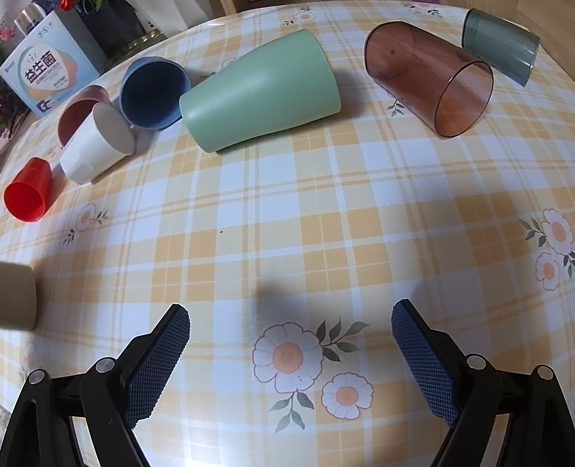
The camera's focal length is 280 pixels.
Depth check: which is nearer the camera, pixel [481, 192] or pixel [162, 340]?
(A) pixel [481, 192]
(B) pixel [162, 340]
(B) pixel [162, 340]
Depth check: which is nearer the camera, pixel [424, 282] or pixel [385, 73]?
(A) pixel [385, 73]
(B) pixel [424, 282]
(B) pixel [424, 282]
Depth check: which is nearer the camera, pixel [339, 414] or pixel [327, 262]?
(A) pixel [327, 262]
(B) pixel [339, 414]
(B) pixel [339, 414]
Let me know the depth of pixel [316, 28].
(A) 0.582 m
(B) 0.289 m
(B) 0.289 m
what is distance between pixel [327, 262] and pixel [339, 414]
(A) 0.169 m
(B) 0.087 m
(C) 0.044 m
(B) 0.087 m
